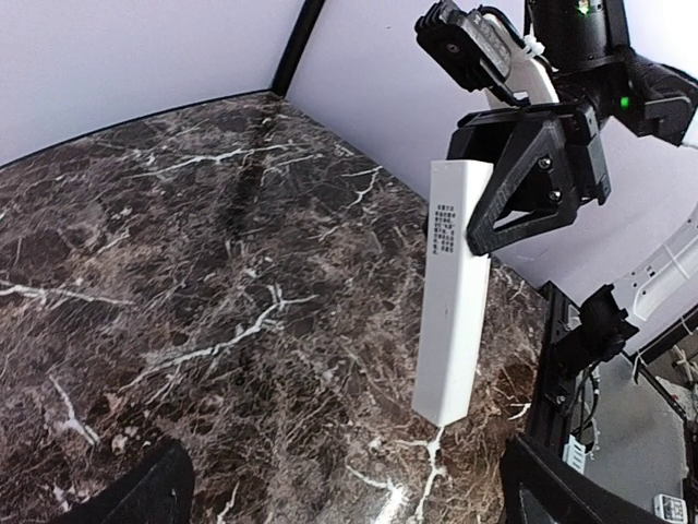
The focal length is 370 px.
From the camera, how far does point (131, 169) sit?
0.42 metres

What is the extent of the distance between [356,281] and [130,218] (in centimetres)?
27.8

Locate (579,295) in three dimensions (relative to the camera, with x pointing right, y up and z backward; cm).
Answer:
(50.1, -6.6, -67.2)

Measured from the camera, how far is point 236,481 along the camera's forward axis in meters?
0.25

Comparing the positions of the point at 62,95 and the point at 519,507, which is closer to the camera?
the point at 519,507

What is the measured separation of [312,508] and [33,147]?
55.5 cm

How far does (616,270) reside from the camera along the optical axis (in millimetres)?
609

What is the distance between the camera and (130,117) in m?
0.51

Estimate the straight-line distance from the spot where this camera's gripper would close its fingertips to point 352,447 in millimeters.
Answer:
247

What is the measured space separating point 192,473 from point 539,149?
20.6 cm

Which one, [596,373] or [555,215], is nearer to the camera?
[555,215]

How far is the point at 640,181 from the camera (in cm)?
51.3

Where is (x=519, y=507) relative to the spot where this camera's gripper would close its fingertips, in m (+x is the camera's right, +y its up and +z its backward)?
(0.046, -0.011, 0.015)

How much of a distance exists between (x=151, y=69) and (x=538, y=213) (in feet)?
1.88

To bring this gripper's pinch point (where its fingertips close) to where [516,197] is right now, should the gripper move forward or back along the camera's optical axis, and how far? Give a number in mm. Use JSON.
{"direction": "forward", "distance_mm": 127}

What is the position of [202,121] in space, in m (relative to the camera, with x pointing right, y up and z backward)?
(-0.225, 0.231, -0.554)

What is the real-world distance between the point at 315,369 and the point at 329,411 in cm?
4.4

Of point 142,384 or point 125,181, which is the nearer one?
point 142,384

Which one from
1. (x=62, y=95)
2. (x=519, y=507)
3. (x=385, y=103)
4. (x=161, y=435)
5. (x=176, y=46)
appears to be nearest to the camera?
(x=519, y=507)

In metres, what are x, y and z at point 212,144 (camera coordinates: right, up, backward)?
(-0.193, 0.179, -0.525)

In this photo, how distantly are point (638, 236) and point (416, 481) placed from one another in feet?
2.01

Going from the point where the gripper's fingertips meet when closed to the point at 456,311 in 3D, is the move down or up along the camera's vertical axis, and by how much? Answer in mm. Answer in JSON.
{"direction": "up", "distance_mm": 29}

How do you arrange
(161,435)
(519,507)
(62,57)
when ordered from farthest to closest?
(62,57), (161,435), (519,507)

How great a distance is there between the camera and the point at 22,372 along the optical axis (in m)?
0.22

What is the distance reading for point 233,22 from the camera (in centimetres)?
55.3

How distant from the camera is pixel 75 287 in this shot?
294mm

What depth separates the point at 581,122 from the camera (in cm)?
16.5
